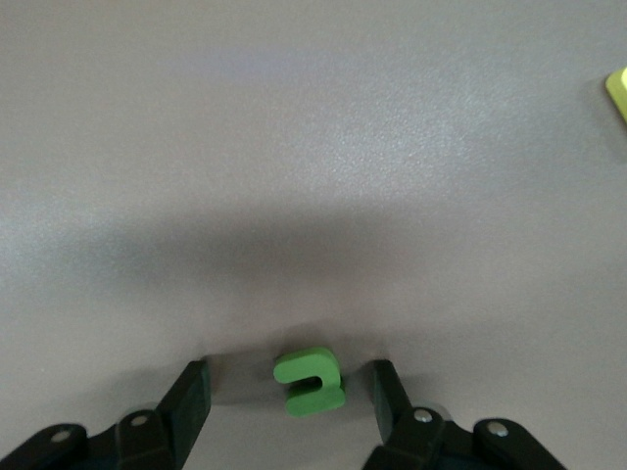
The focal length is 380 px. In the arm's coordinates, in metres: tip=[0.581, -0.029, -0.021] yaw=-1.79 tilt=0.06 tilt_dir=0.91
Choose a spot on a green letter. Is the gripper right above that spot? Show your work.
Green letter: pixel (328, 365)
Going straight down, the gripper lands at: (290, 374)
Offset right in the image ≈ 0.017 m
Offset up in the image ≈ 0.013 m
Image right, in the arm's axes = (cos(yaw), sin(yaw)) = (cos(-1.79), sin(-1.79)) = (-0.217, -0.976)
Image up, in the arm's axes = (-sin(yaw), cos(yaw)) = (0.976, -0.217)
Move = offset right * image right + offset up * image up = 0.017 * (-0.217, -0.976) + 0.013 * (0.976, -0.217) = (0.009, -0.019) m
Target = tip + move = (0.581, -0.029) + (0.009, -0.019) = (0.590, -0.048) m
Distance to move = sqrt(0.009^2 + (-0.019)^2) = 0.021 m
Lined up (within 0.02 m)? 0.021 >= 0.02, so no
